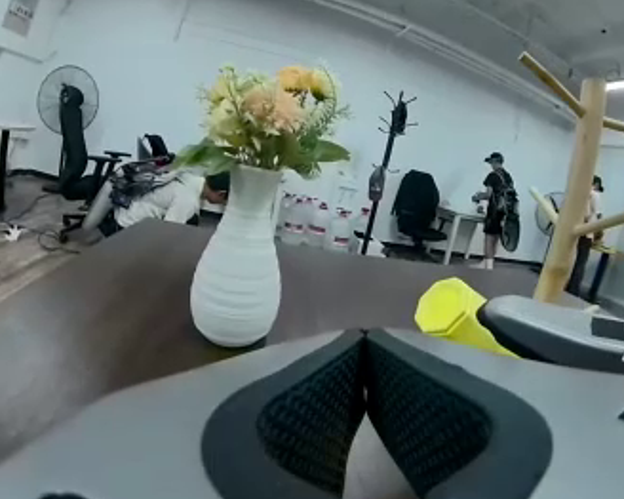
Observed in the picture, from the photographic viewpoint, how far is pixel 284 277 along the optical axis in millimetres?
538

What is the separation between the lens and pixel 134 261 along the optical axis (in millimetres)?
450

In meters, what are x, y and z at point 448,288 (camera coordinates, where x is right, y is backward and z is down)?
(0.098, -0.199, 0.032)

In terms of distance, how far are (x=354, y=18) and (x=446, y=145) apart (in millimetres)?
2055

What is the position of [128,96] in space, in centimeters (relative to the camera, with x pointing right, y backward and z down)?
(-216.4, -275.5, -161.8)

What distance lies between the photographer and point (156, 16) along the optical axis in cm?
249.6

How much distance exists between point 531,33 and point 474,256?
3.489 meters

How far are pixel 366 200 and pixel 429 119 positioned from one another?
1.388 m

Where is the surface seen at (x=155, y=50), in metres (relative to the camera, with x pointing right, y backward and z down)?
(-1.893, -2.634, -2.143)

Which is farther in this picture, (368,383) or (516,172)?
(516,172)

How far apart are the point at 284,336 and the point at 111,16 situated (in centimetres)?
417.4

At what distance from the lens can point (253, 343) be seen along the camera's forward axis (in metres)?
0.341

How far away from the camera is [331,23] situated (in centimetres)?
274.9

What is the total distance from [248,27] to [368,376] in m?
3.704

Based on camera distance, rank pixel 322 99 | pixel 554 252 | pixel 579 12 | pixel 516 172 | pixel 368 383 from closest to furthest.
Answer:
1. pixel 368 383
2. pixel 554 252
3. pixel 322 99
4. pixel 579 12
5. pixel 516 172

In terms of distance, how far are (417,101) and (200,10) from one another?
290.5 cm

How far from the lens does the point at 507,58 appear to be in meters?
2.875

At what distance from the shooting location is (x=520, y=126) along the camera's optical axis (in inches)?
133.74

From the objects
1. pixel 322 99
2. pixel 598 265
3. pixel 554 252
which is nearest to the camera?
pixel 554 252

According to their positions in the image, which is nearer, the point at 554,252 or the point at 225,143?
the point at 554,252

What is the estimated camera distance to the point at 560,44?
8.444ft

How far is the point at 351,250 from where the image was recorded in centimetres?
306.6

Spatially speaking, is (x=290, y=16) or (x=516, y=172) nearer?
(x=290, y=16)
